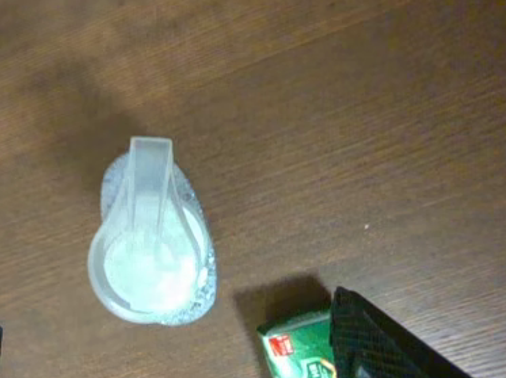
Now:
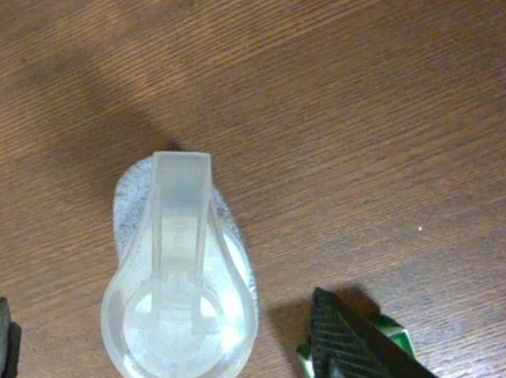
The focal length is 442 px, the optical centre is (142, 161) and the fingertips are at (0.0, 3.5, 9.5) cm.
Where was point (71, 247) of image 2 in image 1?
[63, 234]
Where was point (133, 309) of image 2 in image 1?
[112, 252]
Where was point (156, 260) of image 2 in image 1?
[130, 219]
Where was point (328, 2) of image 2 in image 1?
[294, 29]
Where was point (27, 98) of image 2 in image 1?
[30, 102]
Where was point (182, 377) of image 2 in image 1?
[147, 302]
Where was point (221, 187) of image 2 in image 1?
[197, 185]
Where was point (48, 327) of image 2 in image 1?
[38, 305]
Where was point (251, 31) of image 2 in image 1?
[227, 52]
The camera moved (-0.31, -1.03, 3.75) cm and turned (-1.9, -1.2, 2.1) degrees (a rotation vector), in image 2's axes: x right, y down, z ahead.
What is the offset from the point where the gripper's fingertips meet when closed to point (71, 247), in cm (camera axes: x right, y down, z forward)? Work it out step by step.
Same point in image 1: (63, 234)
Lens distortion: small
With the camera's turn undone = (63, 234) rotated by (1.9, 1.2, -2.1) degrees = (75, 221)
Shift in y = 221 - 247 = -26 px
Pixels from centre = 221 - 161 = 60 px
Depth = (focal length * move down - pixels from centre * move ahead) / shift = (442 * (-1.03) - 60 * 3.75) / (-26) = (-455.26 - 225) / (-26) = -680.26 / (-26) = 26.2 cm
Right of the camera = (x - centre x) * depth / focal length = (71 - 142) * 26.2 / 442 = -4.2 cm
Down from the camera = (y - centre y) * depth / focal length = (247 - 161) * 26.2 / 442 = 5.1 cm
From the fingertips = (right, down, depth) - fingertips = (-4.2, 5.1, 26.2) - (0.0, 3.5, 9.5) = (-4.2, 1.6, 16.7) cm
Is that point where the fingertips would close? no
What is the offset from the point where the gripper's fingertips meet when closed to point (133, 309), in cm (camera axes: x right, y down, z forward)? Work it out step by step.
Same point in image 1: (112, 252)
Lens distortion: small
With the camera's turn undone = (112, 252) rotated by (1.9, 1.2, -2.1) degrees = (125, 238)
Shift in y = 238 - 309 = -71 px
Pixels from centre = 238 - 161 = 77 px
Depth = (focal length * move down - pixels from centre * move ahead) / shift = (442 * (-1.03) - 77 * 3.75) / (-71) = (-455.26 - 288.75) / (-71) = -744.01 / (-71) = 10.5 cm
Right of the camera = (x - centre x) * depth / focal length = (133 - 142) * 10.5 / 442 = -0.2 cm
Down from the camera = (y - centre y) * depth / focal length = (309 - 161) * 10.5 / 442 = 3.5 cm
From the fingertips = (right, down, depth) - fingertips = (-0.2, 3.5, 10.5) - (0.0, 3.5, 9.5) = (-0.2, 0.0, 1.0) cm
Is that point where the fingertips would close? maybe
